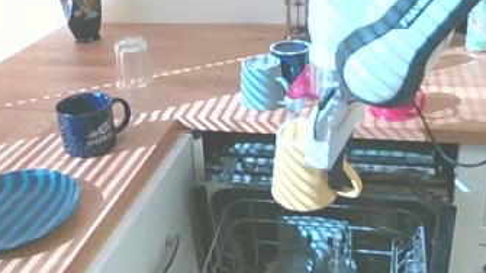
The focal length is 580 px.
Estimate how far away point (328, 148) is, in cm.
75.6
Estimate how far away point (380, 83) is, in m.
0.62
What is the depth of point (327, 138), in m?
0.75
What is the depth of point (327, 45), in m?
0.74
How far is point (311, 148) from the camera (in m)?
0.77
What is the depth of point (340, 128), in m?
0.78
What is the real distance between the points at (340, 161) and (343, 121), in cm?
9.6
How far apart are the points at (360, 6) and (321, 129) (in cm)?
16.4
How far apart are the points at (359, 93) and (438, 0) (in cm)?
13.4
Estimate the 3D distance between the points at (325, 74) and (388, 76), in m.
0.16
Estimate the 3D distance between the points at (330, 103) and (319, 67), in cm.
5.0
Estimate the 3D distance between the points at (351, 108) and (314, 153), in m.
0.10
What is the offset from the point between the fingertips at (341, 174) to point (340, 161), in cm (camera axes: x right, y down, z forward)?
-1.0, -2.4, -3.6
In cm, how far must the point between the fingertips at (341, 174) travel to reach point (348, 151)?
4.8
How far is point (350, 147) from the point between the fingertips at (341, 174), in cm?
5.5
